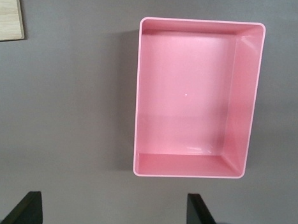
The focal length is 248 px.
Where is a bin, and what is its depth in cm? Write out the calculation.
Position in the image: (249, 101)
Edges: (136, 96), (254, 102)
Size in the image = √((254 − 136)² + (102 − 96)²) = 118 px
Real size ≈ 25.3 cm
Depth = focal length × real size / size in the image = 248 × 25.3 / 118 = 53.2 cm
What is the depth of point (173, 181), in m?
0.636
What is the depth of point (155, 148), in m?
0.615
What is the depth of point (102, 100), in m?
0.588
